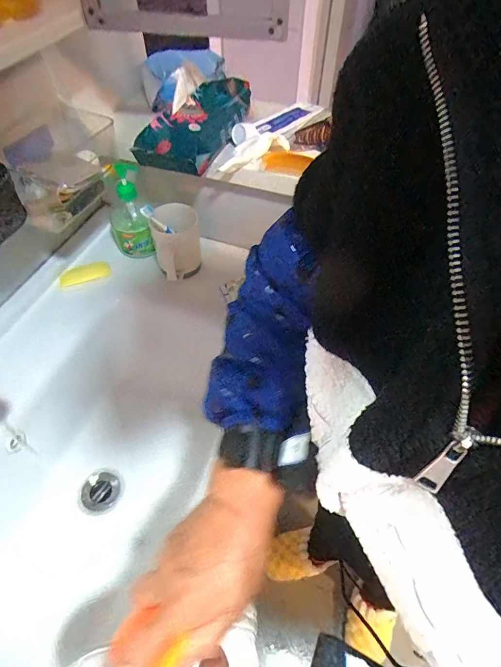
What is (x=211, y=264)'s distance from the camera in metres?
0.68

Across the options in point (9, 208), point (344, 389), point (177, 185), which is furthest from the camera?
point (177, 185)

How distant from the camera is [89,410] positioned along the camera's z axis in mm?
624

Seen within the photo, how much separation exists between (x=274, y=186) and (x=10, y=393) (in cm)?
50.6

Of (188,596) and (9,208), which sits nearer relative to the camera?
(188,596)

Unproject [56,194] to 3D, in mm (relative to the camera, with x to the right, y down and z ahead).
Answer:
(-278, -200, 553)

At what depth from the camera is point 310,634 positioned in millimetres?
1064

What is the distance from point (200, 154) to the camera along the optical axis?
0.56m

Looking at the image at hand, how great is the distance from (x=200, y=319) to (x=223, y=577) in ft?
1.47

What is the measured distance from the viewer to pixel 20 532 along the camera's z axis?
21.80 inches

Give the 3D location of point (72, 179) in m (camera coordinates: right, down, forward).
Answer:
(-0.278, -0.241, 0.603)

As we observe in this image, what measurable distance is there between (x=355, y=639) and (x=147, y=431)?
78.9 centimetres

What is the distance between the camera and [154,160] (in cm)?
54.6

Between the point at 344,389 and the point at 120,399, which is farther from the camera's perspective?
the point at 120,399

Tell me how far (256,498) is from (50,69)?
591mm

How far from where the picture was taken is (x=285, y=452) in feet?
0.98

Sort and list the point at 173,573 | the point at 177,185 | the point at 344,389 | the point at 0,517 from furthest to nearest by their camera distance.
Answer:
the point at 177,185 → the point at 0,517 → the point at 173,573 → the point at 344,389

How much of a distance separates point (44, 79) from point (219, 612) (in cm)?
64.7

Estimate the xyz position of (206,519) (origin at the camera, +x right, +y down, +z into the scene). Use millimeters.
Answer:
(-36, 149, 309)

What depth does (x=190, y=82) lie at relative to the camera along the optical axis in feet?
1.91

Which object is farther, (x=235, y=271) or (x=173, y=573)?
(x=235, y=271)

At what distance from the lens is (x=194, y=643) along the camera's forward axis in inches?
10.75

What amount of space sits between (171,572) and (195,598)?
0.03m
